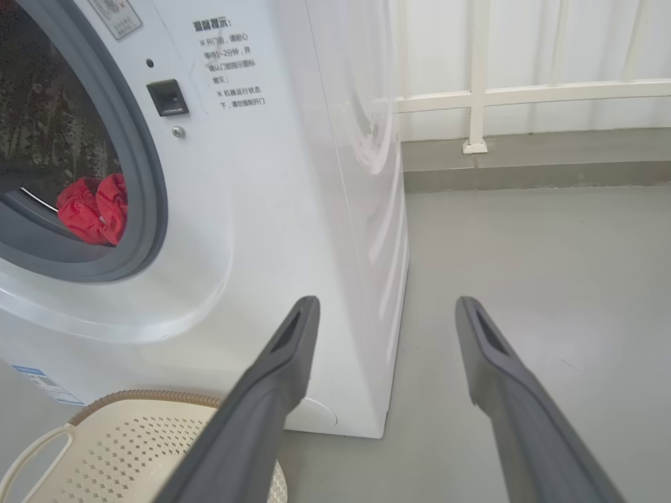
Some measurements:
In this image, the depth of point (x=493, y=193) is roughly 102 cm.
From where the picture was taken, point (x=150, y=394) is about 47 cm away.
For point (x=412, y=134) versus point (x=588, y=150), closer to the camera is point (x=588, y=150).
